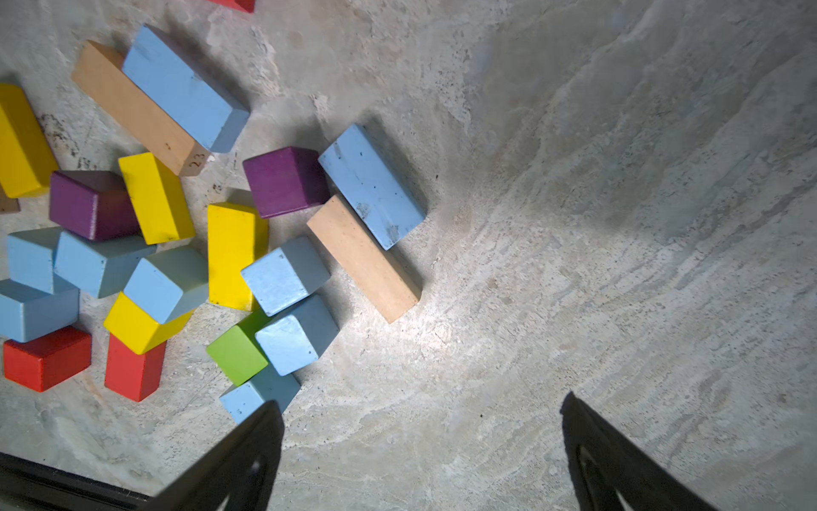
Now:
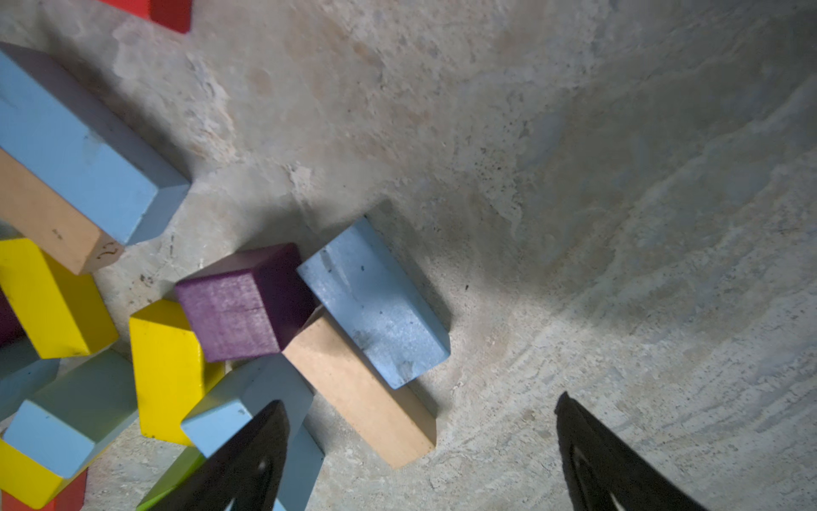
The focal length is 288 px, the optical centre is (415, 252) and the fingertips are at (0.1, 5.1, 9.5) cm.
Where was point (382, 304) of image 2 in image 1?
[375, 180]
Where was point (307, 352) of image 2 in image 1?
[325, 223]
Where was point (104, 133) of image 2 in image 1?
[202, 75]
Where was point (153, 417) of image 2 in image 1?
[219, 284]
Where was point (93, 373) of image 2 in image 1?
[180, 254]
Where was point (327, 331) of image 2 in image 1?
[338, 205]
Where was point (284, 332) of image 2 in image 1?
[310, 206]
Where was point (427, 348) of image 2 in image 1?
[408, 213]
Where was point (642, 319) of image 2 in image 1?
[568, 193]
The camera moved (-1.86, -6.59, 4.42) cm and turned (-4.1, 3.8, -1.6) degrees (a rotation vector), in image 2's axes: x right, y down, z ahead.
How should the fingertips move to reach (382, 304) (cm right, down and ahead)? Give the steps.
Same point in image 1: (375, 180)
Lens distortion: small
Without the rotation = (375, 180) rotated by (4.1, -3.8, 1.6) degrees = (357, 155)
Parallax in y = 155 - 304 = -149 px
Pixels from centre = 155 - 252 = -97 px
Depth = (focal length * move down - pixels from centre * move ahead) / parallax = (288 * (-6.59) - (-97) * 4.42) / (-149) = (-1897.92 - (-428.74)) / (-149) = -1469.18 / (-149) = 9.9 cm
Right of the camera = (x - centre x) * depth / focal length = (382 - 415) * 9.9 / 288 = -1.1 cm
Down from the camera = (y - centre y) * depth / focal length = (304 - 252) * 9.9 / 288 = 1.8 cm
From the fingertips = (right, down, depth) - fingertips = (-1.1, 1.8, 9.9) - (0.1, 5.1, 9.5) = (-1.2, -3.3, 0.4) cm
Between the fingers? no
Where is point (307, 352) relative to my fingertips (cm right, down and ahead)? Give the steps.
Same point in image 1: (325, 223)
Lens distortion: small
Without the rotation = (325, 223) rotated by (4.1, -3.8, 1.6) degrees = (304, 198)
Parallax in y = 198 - 352 = -154 px
Pixels from centre = 198 - 252 = -54 px
Depth = (focal length * move down - pixels from centre * move ahead) / parallax = (288 * (-6.59) - (-54) * 4.42) / (-154) = (-1897.92 - (-238.68)) / (-154) = -1659.24 / (-154) = 10.8 cm
Right of the camera ~ -4.1 cm
Down from the camera ~ 3.5 cm
From the fingertips = (right, down, depth) - fingertips = (-4.1, 3.5, 10.8) - (0.1, 5.1, 9.5) = (-4.2, -1.6, 1.3) cm
Between the fingers? no
